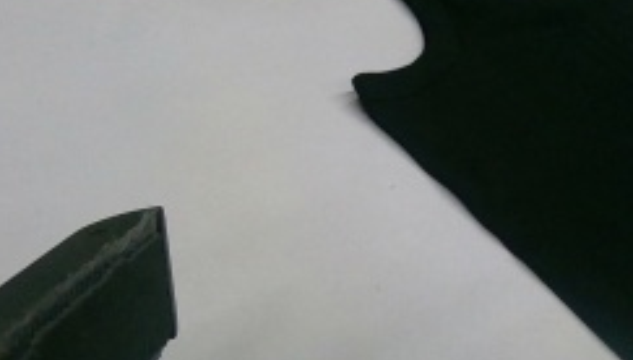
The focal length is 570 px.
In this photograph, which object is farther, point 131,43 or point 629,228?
point 131,43

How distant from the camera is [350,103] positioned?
0.928ft

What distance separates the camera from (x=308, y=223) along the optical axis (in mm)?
223

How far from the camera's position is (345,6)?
35.9 cm

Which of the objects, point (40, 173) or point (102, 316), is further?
point (40, 173)

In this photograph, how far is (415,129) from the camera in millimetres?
265

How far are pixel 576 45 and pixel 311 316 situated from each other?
252 mm

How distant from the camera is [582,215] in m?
0.225

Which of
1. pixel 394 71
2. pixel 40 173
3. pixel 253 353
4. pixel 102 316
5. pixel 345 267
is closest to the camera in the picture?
pixel 102 316

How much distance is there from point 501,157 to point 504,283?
0.233 feet

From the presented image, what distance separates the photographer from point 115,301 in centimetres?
7.6

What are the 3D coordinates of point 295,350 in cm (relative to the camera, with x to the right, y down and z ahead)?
(-0.6, 5.5, 18.2)

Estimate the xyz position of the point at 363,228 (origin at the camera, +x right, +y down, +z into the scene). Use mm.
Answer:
(19, 19, 221)

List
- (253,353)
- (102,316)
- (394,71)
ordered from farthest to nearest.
(394,71) → (253,353) → (102,316)

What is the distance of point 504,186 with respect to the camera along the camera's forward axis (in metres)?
0.239

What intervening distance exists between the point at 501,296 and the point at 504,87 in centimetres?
13.7

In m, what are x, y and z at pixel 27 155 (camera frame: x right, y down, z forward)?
(-0.115, -0.010, 0.247)

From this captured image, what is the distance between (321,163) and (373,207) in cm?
3.4

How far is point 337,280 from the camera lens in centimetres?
20.3

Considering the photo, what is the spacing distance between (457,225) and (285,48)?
0.149 metres

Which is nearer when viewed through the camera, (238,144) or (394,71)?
(238,144)

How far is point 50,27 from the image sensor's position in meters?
0.322

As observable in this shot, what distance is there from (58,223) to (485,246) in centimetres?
15.9
